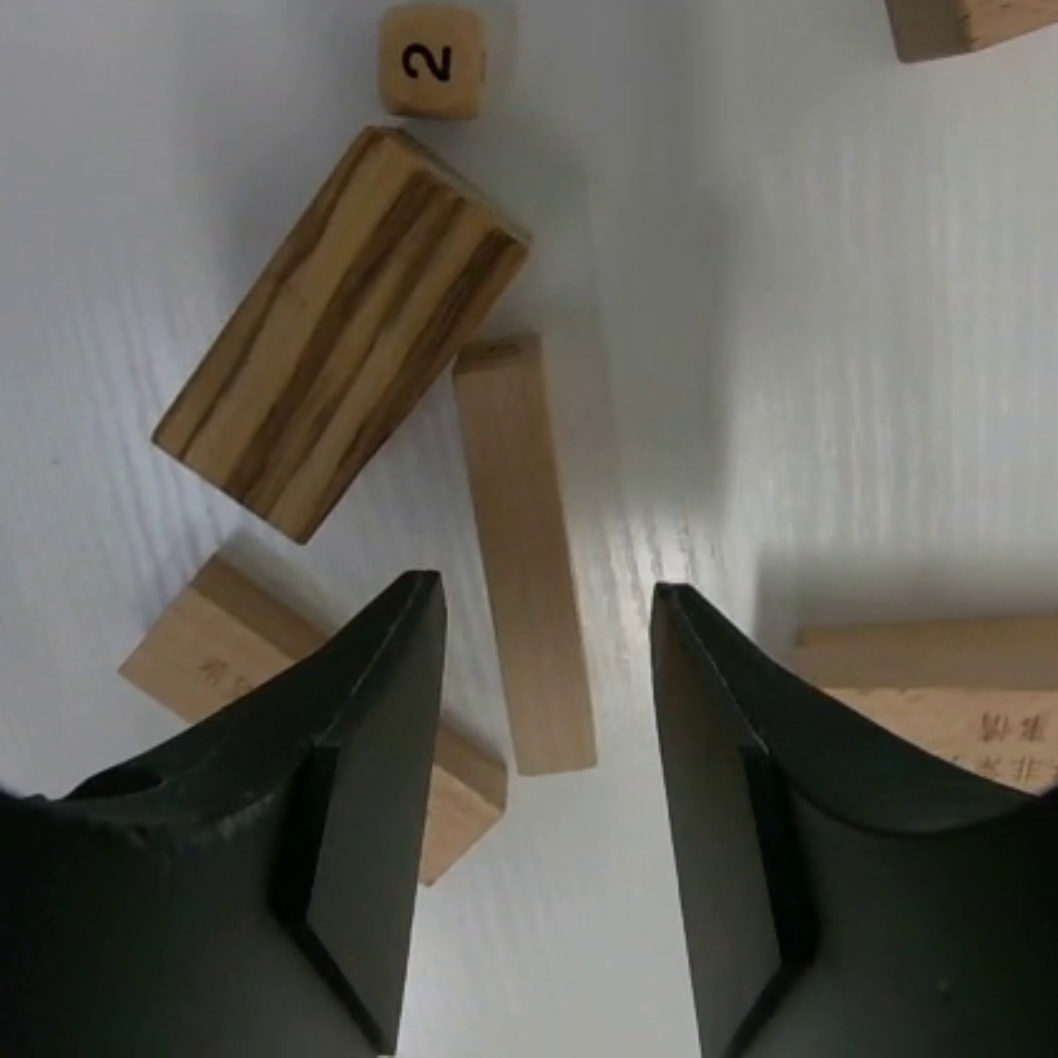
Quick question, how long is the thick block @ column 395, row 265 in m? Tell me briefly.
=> Looks like 0.059 m.
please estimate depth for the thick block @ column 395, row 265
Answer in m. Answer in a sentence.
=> The thick block @ column 395, row 265 sits about 0.143 m away.
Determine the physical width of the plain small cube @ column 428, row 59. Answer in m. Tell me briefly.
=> Around 0.015 m across.
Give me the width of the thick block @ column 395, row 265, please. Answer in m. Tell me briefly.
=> Around 0.029 m across.
